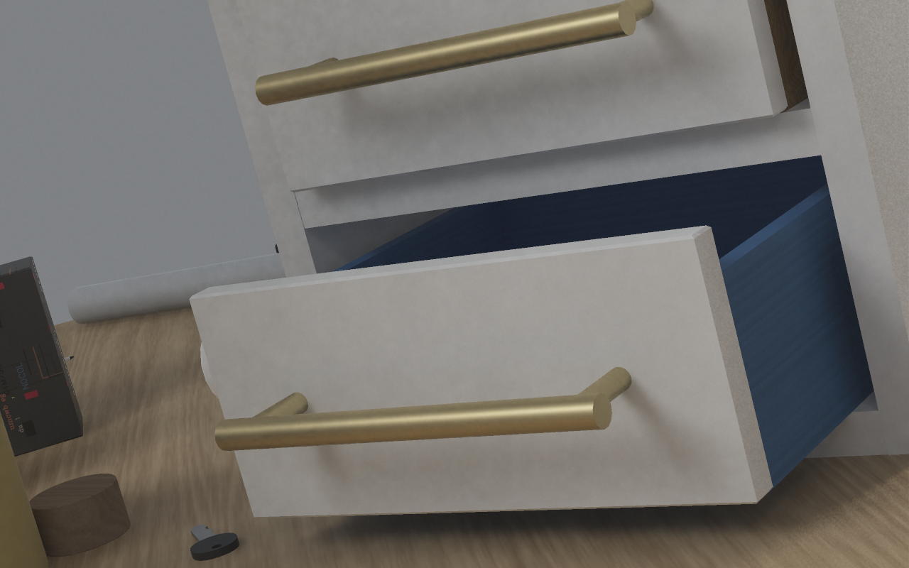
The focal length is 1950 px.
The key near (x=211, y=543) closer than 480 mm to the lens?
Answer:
Nope
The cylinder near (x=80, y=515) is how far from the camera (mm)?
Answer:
Approx. 798 mm
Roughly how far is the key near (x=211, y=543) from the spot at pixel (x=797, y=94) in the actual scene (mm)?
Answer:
Approx. 284 mm
